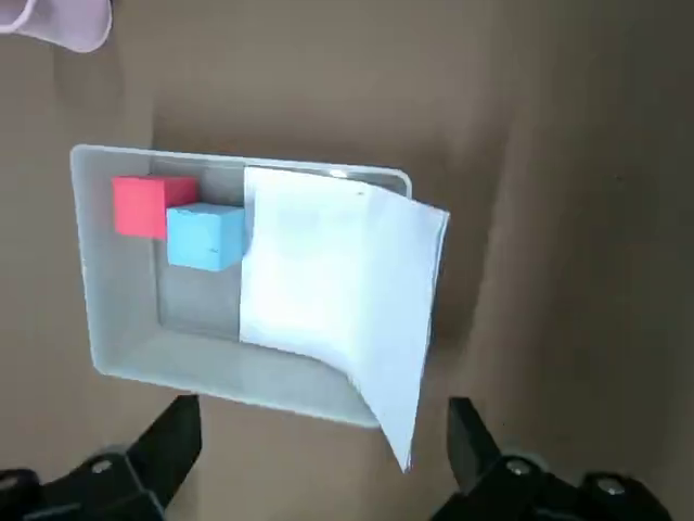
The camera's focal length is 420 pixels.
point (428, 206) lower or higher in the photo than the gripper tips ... higher
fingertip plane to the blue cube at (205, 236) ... 27.8 centimetres
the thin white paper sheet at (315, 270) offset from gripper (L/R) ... 3.6 centimetres to the left
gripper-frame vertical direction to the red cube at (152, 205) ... up
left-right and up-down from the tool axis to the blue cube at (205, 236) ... 14.3 centimetres to the left, 4.7 centimetres up
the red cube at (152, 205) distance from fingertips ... 35.6 centimetres
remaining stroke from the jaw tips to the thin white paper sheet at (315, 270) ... 32.3 centimetres
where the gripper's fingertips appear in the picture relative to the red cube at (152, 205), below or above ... below
